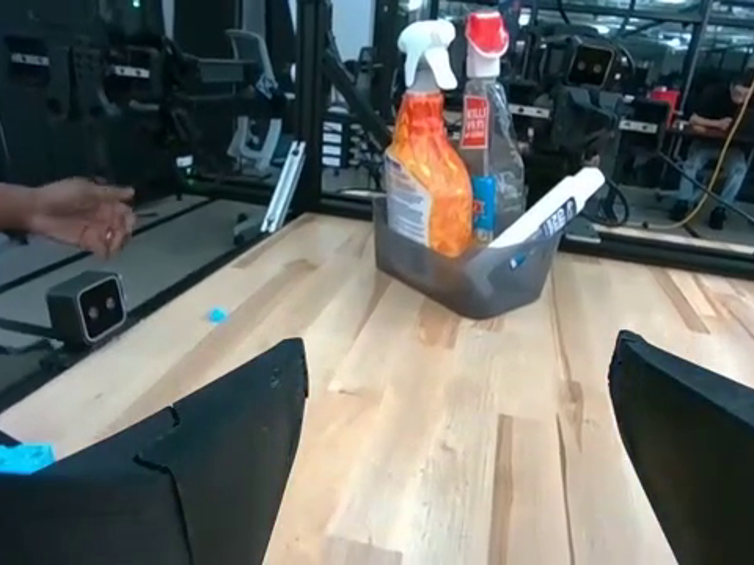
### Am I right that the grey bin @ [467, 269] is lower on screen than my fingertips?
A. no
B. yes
A

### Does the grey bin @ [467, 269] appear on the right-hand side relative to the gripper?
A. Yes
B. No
A

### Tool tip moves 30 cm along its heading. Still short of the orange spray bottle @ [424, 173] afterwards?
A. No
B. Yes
B

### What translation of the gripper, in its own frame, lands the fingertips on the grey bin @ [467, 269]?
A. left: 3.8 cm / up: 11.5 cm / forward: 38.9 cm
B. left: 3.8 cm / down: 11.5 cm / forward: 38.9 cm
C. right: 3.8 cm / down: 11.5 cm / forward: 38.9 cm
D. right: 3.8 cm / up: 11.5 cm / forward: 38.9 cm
C

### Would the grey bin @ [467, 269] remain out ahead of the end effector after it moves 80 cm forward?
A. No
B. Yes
A

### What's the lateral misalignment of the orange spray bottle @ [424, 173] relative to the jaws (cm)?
left: 0.4 cm

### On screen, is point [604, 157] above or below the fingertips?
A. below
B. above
B

